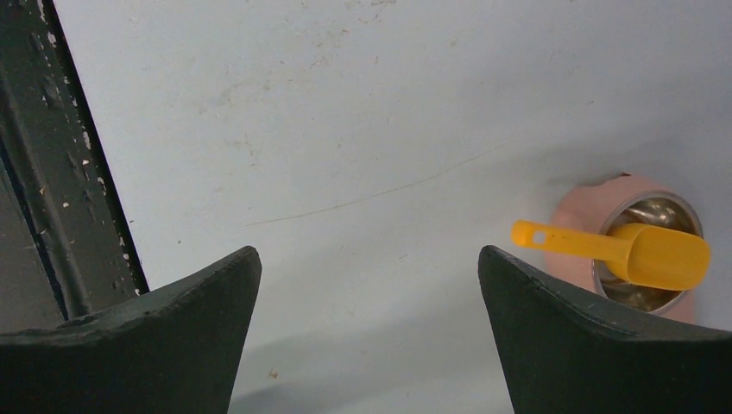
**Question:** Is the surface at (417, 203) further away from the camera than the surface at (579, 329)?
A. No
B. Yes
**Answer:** B

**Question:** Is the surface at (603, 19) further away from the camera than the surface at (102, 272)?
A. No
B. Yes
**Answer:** B

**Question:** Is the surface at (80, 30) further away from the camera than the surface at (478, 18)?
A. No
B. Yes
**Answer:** A

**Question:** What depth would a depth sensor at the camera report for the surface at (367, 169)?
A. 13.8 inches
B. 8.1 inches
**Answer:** A

